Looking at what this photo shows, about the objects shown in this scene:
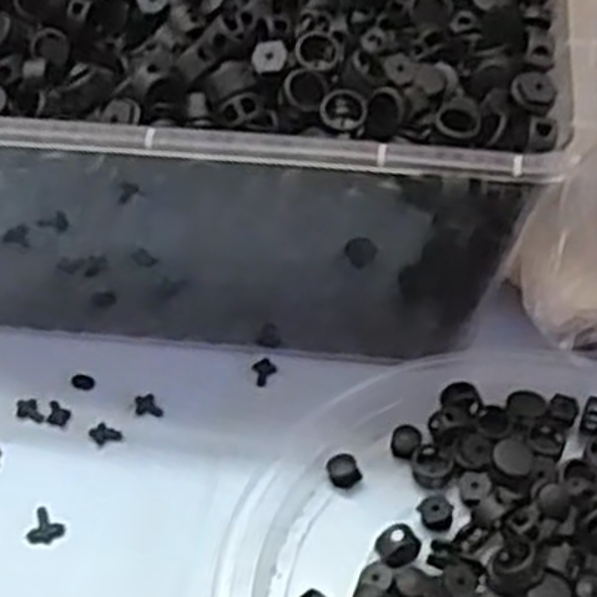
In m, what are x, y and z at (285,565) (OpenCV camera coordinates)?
(-0.005, 0.108, 0.393)

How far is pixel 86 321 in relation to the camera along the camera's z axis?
0.463m

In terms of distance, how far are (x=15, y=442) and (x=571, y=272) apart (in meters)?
0.246

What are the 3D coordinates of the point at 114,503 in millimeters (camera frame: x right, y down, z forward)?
(-77, 86, 410)

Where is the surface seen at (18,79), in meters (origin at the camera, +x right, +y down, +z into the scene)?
(-0.118, -0.092, 0.424)

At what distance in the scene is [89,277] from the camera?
47.5 cm

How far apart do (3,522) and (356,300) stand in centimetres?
17.6

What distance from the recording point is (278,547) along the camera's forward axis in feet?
1.305

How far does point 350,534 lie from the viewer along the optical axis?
40.1 centimetres

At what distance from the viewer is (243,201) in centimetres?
37.3

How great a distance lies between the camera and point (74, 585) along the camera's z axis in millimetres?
389

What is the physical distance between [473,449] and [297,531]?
3.14 inches

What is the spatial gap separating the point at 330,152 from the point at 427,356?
0.140 metres

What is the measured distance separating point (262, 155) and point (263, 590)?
0.552ft

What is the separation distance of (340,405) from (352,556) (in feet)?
0.227

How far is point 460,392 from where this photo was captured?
42.5 cm

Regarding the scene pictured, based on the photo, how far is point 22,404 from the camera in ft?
1.439

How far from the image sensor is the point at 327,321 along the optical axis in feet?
1.435
